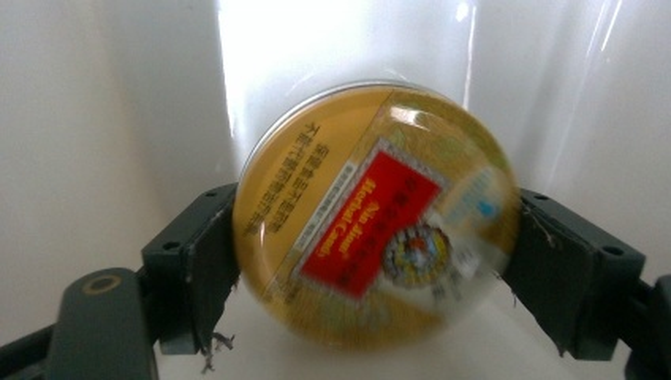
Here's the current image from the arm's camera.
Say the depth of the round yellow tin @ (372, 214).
6.8 centimetres
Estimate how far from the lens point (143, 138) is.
11.5 centimetres
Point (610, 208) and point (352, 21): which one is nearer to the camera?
Point (352, 21)
